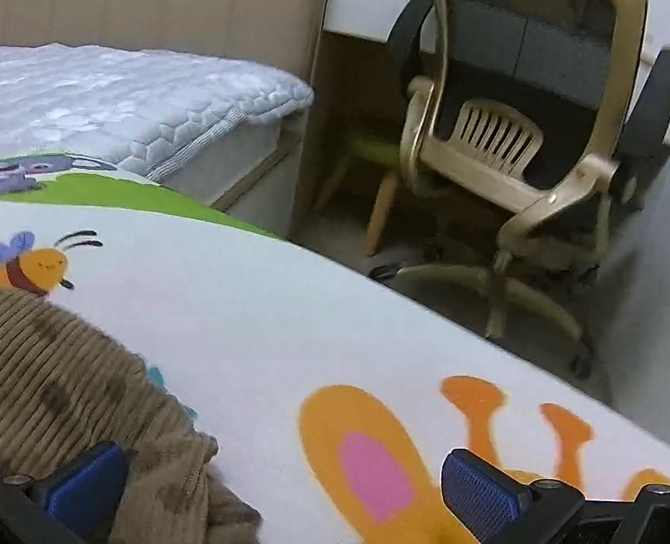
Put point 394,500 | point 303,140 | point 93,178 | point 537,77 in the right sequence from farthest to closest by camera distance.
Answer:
point 303,140, point 537,77, point 93,178, point 394,500

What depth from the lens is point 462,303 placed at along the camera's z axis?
51.46 inches

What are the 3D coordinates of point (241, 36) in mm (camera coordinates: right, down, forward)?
(-200, -549, 1079)

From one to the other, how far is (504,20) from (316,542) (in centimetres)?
113.2

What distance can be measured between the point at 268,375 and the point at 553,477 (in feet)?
0.407

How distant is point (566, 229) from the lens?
2.954ft

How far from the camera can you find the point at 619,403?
1071 millimetres

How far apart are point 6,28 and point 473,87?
4.181 feet

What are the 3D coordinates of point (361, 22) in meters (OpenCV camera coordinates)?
(0.073, -0.580, 1.087)

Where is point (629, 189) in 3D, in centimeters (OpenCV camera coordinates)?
(51.5, -15.9, 78.3)

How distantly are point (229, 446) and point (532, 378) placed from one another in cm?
14.5

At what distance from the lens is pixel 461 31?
100.2cm

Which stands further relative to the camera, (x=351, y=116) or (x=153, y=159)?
(x=351, y=116)

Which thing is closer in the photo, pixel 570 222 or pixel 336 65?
pixel 570 222

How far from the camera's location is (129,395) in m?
0.135

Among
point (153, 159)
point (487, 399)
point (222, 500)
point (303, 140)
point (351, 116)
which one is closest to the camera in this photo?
point (222, 500)

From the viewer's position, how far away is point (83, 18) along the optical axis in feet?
3.633

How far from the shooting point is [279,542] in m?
0.142

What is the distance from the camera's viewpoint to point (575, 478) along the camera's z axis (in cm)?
17.9

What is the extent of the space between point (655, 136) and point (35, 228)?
0.841 meters

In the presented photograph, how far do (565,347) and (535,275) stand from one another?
8.23 inches

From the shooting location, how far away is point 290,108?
927 mm

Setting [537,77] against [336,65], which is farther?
[336,65]
